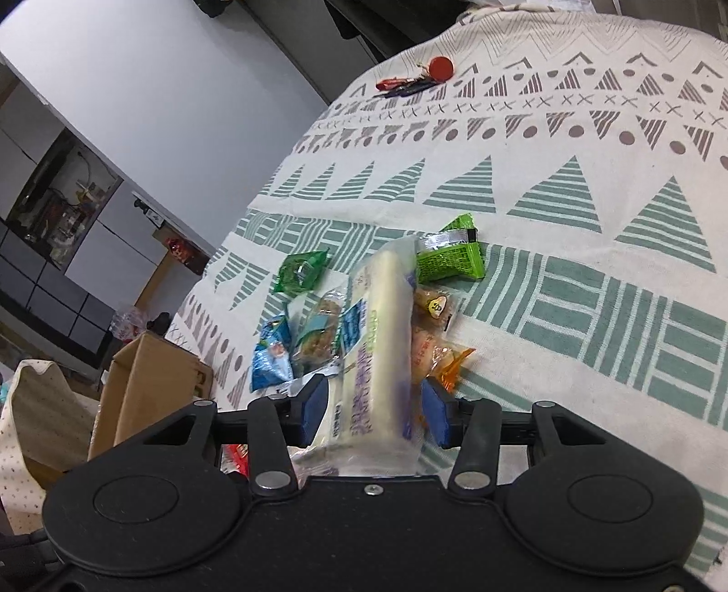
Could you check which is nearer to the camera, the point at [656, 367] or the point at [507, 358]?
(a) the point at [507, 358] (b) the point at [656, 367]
b
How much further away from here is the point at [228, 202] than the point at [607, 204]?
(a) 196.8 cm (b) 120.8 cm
b
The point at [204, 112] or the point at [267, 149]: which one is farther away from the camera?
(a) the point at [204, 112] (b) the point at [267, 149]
b
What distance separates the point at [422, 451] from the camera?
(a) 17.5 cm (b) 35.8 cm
a
